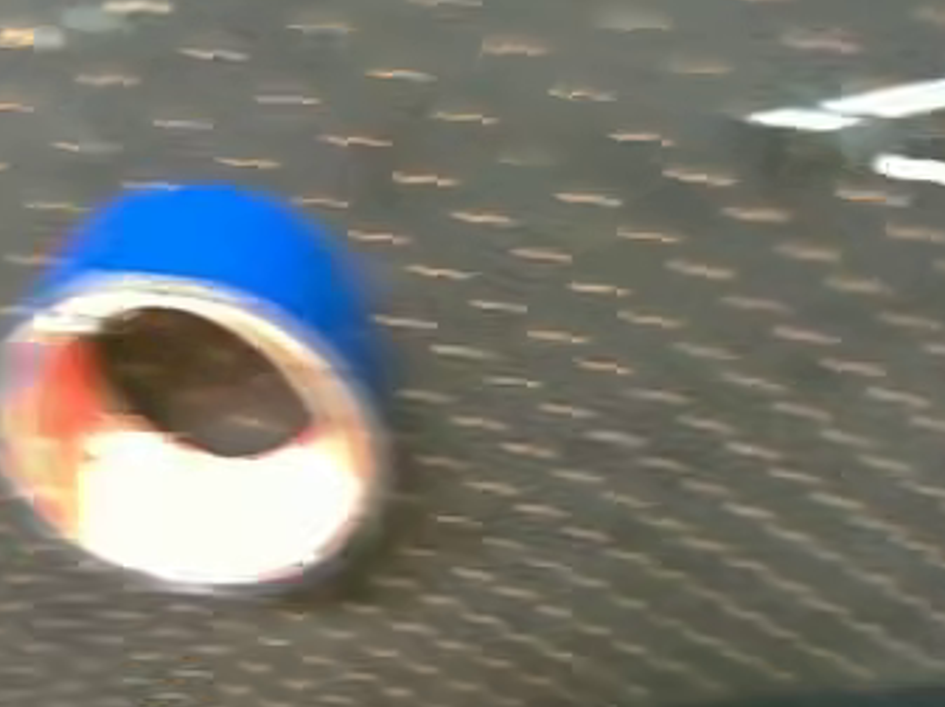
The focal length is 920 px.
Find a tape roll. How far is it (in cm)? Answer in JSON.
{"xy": [189, 374], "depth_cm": 25.7}
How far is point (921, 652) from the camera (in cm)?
32.5
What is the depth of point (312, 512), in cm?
23.4
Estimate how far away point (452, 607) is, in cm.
32.4
